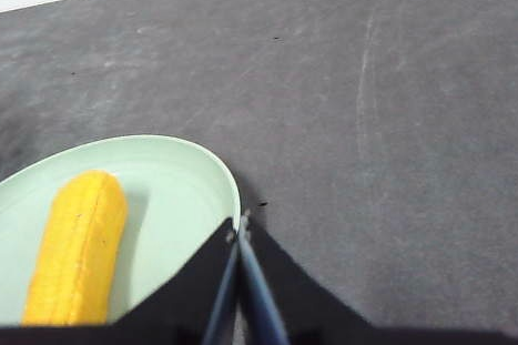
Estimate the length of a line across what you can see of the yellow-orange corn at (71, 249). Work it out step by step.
Real size ≈ 4.1 cm
Edges: (41, 243), (116, 258)
Size in pixels = √((116 − 41)² + (258 − 243)²) = 76 px
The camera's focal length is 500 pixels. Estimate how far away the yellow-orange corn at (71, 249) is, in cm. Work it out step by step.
Distance = focal length × real size / size in pixels = 500 × 4.1 / 76 = 27.0 cm
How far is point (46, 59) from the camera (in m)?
0.603
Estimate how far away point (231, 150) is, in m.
0.369
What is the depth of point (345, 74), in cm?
41.8
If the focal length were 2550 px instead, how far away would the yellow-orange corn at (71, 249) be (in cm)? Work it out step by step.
Distance = focal length × real size / size in pixels = 2550 × 4.1 / 76 = 137.6 cm
